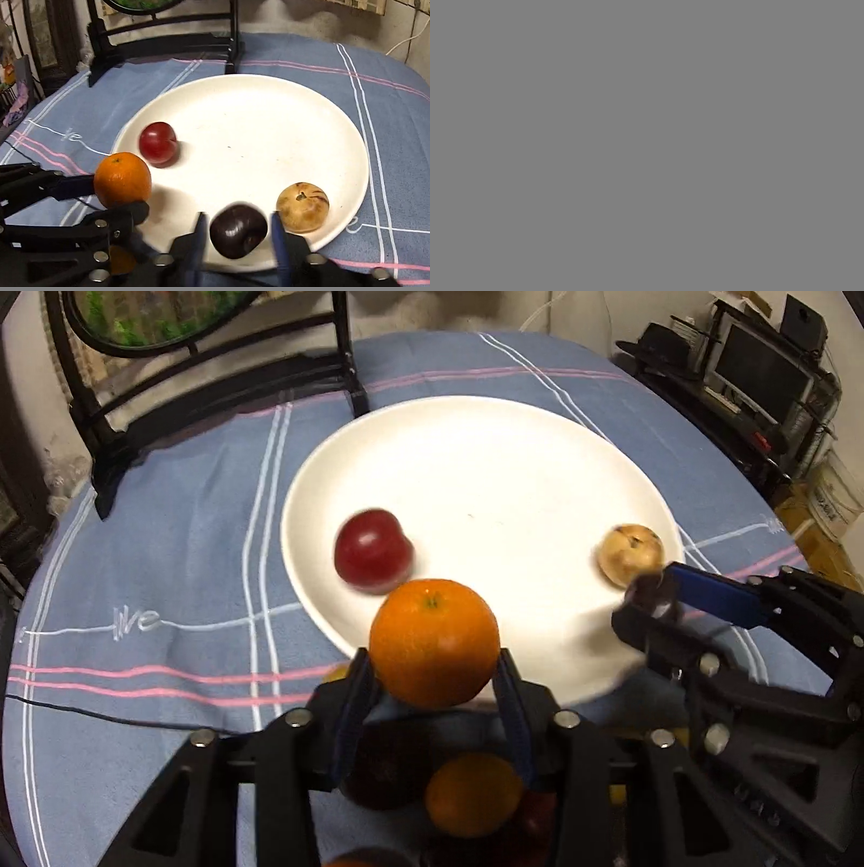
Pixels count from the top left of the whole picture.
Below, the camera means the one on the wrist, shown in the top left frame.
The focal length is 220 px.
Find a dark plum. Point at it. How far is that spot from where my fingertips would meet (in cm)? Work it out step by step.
Where the fingertips would meet: at (241, 223), depth ≈ 12.9 cm
Dark plum: at (238, 230), depth ≈ 10.7 cm
Forward = object depth - fingertip depth = 10.7 - 12.9 = -2.2 cm
Right of the fingertips ≈ -0.2 cm
Down from the fingertips ≈ -0.2 cm
Straight-line distance = √(forward² + right² + down²) = √((-2.2)² + (-0.2)² + (-0.2)²) = 2.2 cm
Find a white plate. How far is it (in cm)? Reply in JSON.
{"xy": [350, 129], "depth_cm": 21.2}
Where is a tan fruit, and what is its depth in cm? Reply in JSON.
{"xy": [302, 207], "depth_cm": 15.0}
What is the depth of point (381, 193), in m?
0.183
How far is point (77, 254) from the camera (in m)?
0.066
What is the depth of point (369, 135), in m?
0.236
